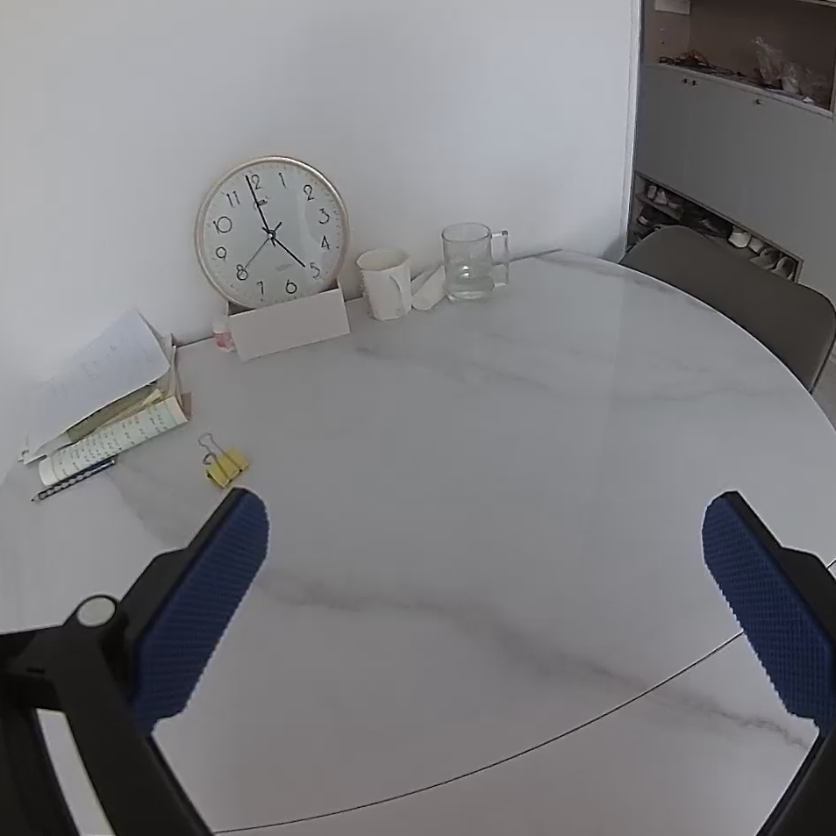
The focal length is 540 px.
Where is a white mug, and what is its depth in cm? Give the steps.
Position in the image: (384, 267)
Opposite edges: (383, 248), (385, 319)
Apparent size = √((385 - 383)² + (319 - 248)²) = 71 px
Real size ≈ 11.5 cm
Depth = focal length × real size / apparent size = 540 × 11.5 / 71 = 87.5 cm
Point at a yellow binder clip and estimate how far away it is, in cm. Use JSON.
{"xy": [223, 465], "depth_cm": 59.7}
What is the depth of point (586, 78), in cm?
91.3
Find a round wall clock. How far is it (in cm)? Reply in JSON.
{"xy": [272, 227], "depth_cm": 77.4}
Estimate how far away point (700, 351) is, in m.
0.784
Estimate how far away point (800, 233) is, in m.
1.873
